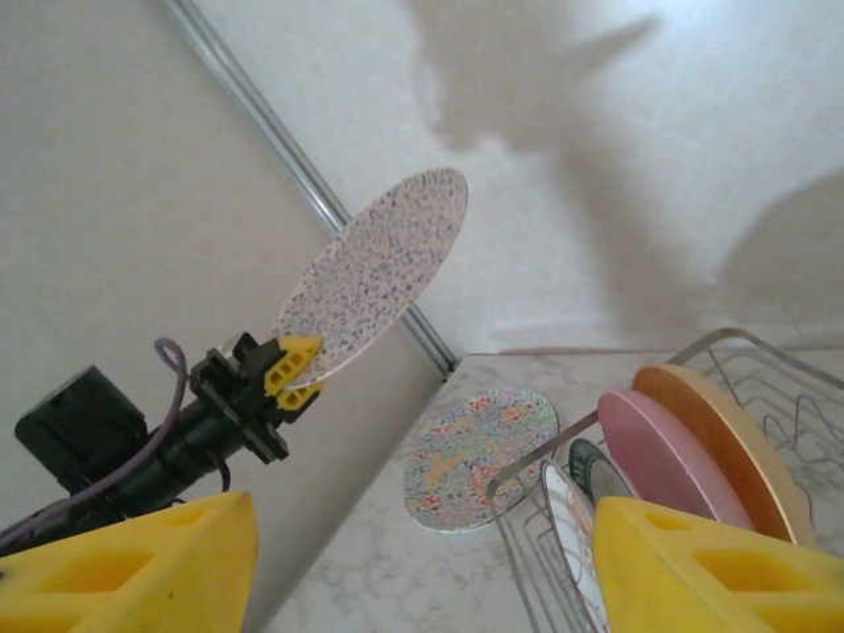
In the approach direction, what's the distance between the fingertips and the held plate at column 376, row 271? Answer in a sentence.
Along the tool axis, the held plate at column 376, row 271 sits beyond the tool tip by 0.367 m.
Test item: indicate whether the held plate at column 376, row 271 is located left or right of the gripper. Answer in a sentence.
Relative to my fingers, the held plate at column 376, row 271 is on my left.
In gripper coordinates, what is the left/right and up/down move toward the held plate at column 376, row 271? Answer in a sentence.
The in-plane displacement from the gripper axis to the held plate at column 376, row 271 amounts to 0.045 m to the left and 0.080 m down.
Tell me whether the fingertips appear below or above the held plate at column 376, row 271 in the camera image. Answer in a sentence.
The fingertips appear below the held plate at column 376, row 271 in the camera image.
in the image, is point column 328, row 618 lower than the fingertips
Yes.
